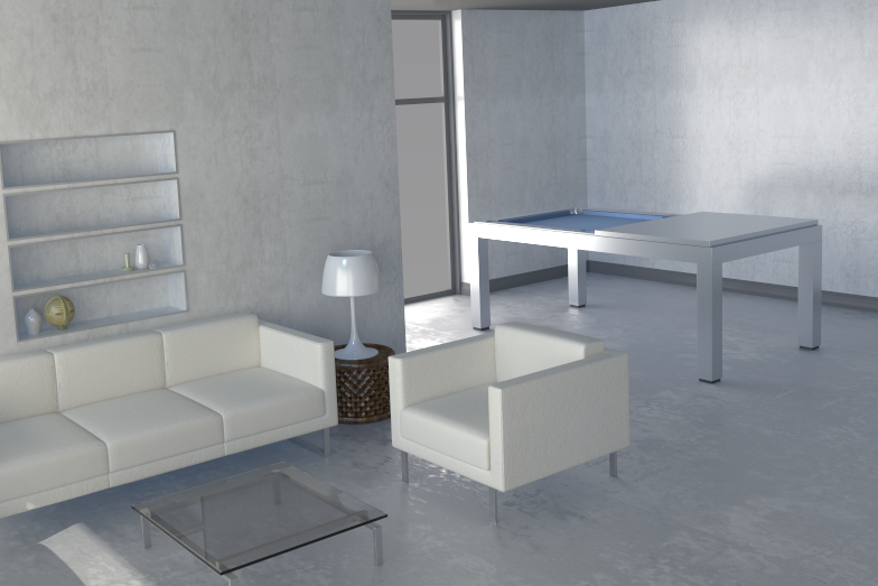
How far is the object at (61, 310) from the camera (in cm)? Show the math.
Edges: (60, 294), (60, 329)
Actual span ≈ 18.1 cm
Span in the image = 329 - 294 = 35 px
Focal length ≈ 990 px
Distance from the camera = focal length × actual span / span in the image = 990 × 18.1 / 35 = 512.0 cm
